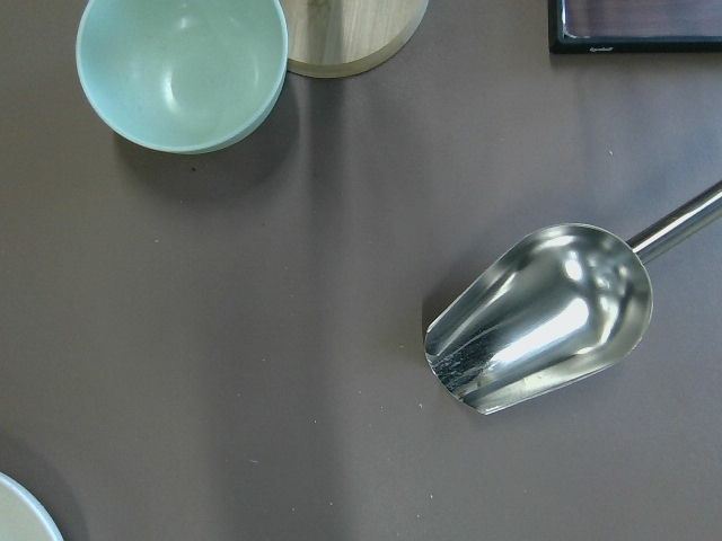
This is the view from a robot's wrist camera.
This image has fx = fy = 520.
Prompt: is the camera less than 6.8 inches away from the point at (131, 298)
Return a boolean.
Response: False

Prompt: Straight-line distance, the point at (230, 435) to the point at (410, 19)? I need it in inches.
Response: 12.7

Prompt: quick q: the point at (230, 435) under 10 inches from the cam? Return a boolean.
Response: False

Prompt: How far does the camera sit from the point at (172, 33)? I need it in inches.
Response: 14.7

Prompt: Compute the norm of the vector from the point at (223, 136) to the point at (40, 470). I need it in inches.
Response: 10.7

